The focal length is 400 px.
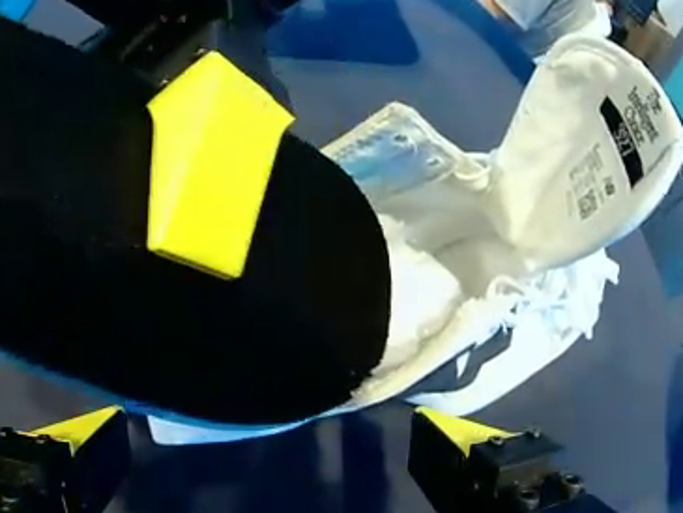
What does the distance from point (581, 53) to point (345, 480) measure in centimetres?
20.9

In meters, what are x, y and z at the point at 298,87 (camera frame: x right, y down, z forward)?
(-0.031, -0.137, 0.300)

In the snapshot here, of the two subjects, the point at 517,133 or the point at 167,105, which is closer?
the point at 167,105

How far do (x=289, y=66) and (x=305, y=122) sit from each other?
0.244 ft

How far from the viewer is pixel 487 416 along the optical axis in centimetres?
20.7

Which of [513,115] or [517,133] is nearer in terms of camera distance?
[517,133]

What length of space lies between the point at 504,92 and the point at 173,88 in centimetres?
38.8

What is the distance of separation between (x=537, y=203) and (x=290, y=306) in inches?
3.95

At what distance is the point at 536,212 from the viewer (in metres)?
0.13

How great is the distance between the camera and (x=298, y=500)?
0.17m

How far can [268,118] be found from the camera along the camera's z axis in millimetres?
74

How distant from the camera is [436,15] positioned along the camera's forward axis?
42.6cm

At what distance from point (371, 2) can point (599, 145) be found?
404mm

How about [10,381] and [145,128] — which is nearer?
[145,128]

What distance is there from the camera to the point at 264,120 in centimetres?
7.3

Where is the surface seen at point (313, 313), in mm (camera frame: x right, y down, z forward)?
(-6, 13, 91)

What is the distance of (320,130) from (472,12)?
37.3 cm

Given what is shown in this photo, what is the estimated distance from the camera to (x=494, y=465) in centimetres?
7.0

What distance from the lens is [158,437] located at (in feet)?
0.53

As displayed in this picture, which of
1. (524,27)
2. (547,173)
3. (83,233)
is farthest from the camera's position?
(524,27)

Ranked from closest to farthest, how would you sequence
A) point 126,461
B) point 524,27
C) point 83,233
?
point 83,233 < point 126,461 < point 524,27

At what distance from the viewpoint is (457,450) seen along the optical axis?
0.09 metres

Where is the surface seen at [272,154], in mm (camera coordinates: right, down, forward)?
(-13, -20, 76)
